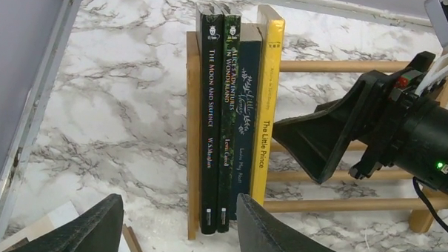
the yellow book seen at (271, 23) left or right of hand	right
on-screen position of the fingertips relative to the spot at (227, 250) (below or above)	above
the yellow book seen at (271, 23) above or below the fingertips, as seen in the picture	above
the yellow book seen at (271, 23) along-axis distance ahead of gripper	15.6 cm
